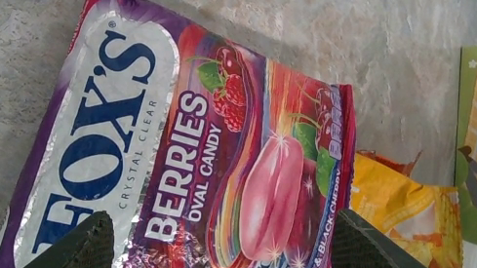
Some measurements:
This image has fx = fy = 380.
The approach-axis offset between the TCP and the packet located at [213, 151] is 49 mm.
